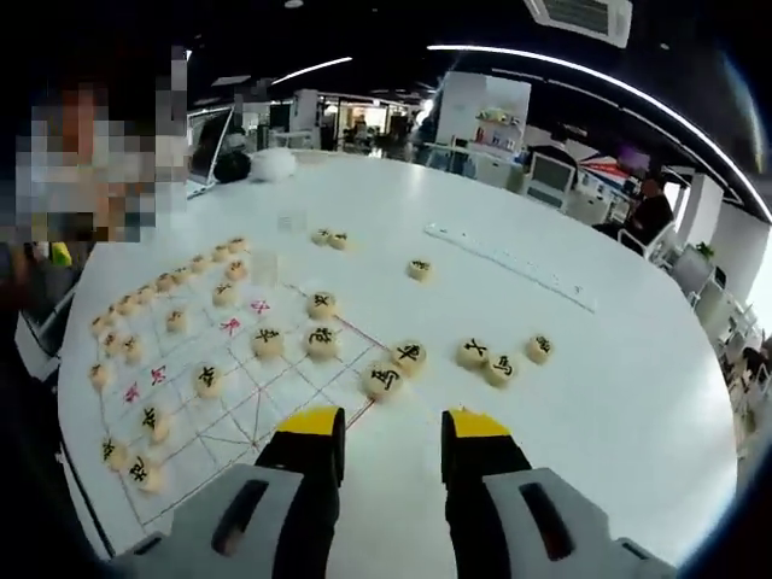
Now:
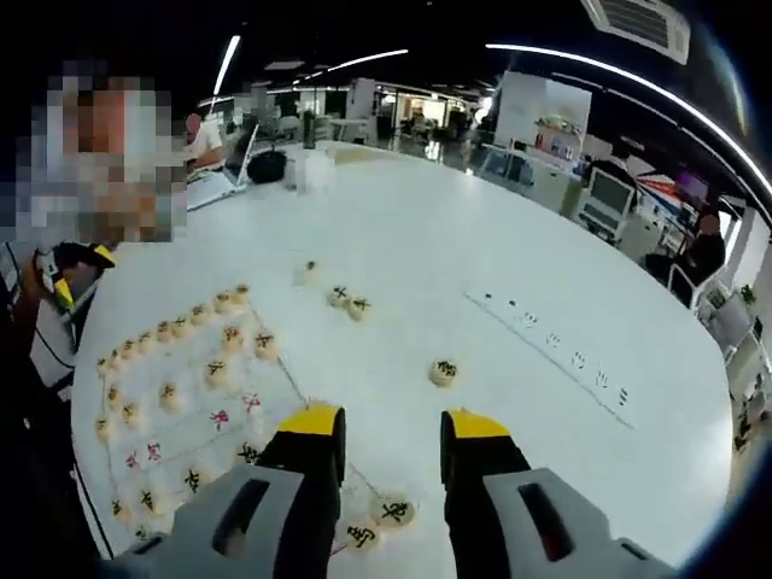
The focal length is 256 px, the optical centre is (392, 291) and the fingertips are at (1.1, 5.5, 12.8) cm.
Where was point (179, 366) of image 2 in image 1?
[184, 299]
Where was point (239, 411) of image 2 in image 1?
[250, 316]
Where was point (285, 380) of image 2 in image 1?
[290, 288]
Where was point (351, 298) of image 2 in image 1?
[333, 234]
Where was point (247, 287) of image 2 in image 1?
[242, 239]
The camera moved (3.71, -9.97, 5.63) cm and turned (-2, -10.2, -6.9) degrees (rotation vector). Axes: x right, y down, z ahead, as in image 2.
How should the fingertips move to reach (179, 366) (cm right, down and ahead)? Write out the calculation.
Match in image 1: (184, 299)
Lens distortion: too large to triangulate
Depth ≈ 18.5 cm
Right of the camera ≈ -22.0 cm
Down from the camera ≈ 7.7 cm
Offset = (right, down, depth) - fingertips = (-22.0, 7.7, 18.5) - (1.1, 5.5, 12.8) = (-23.1, 2.2, 5.7) cm
Between the fingers? no
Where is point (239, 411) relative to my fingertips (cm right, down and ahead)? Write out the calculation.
Match in image 1: (250, 316)
Lens distortion: too large to triangulate
Depth ≈ 16.8 cm
Right of the camera ≈ -12.8 cm
Down from the camera ≈ 10.1 cm
Offset = (right, down, depth) - fingertips = (-12.8, 10.1, 16.8) - (1.1, 5.5, 12.8) = (-13.9, 4.6, 4.0) cm
Between the fingers? no
